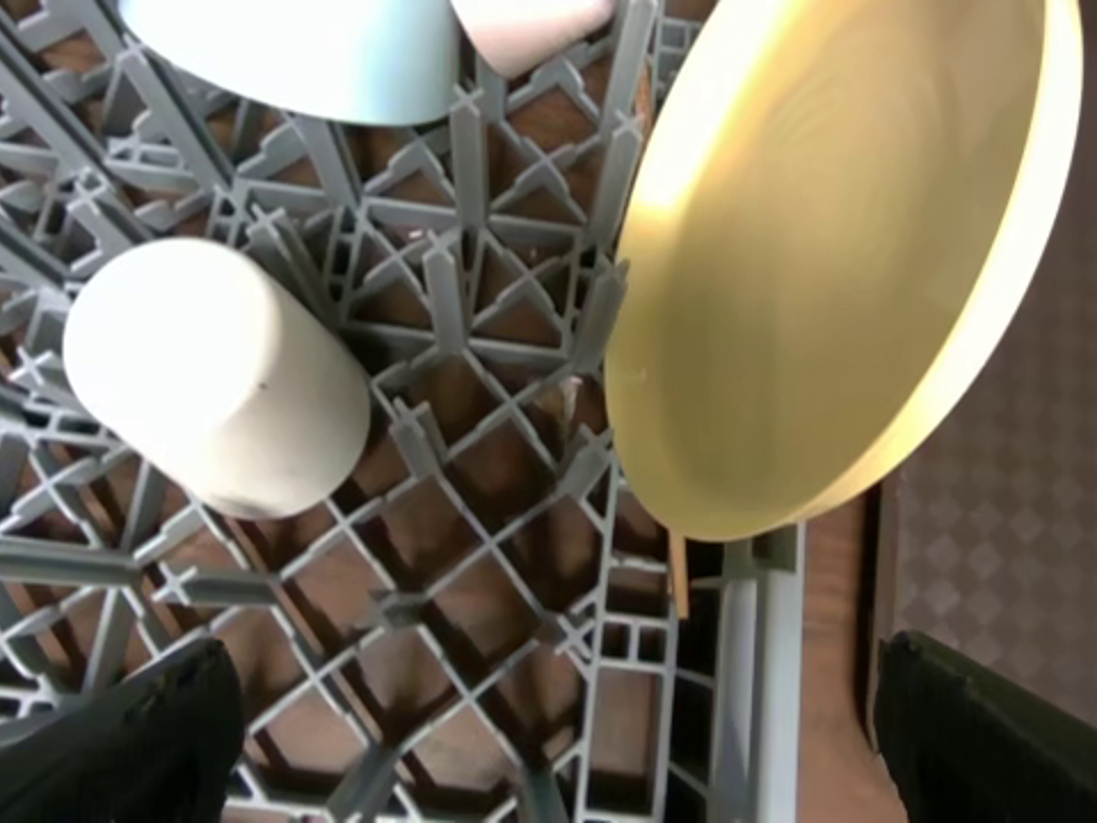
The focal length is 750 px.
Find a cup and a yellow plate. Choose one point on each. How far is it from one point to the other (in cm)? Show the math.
Cup: pixel (213, 376), depth ≈ 19.2 cm
Yellow plate: pixel (849, 190), depth ≈ 20.5 cm
Offset across the image ≈ 17.8 cm
Depth offset = 20.5 - 19.2 = 1.3 cm
Total distance = sqrt(offset across the image^2 + depth offset^2) = sqrt(17.8^2 + 1.3^2) = 17.8 cm
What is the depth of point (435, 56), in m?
0.255
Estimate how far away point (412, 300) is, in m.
0.308
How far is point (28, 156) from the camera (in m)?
0.310
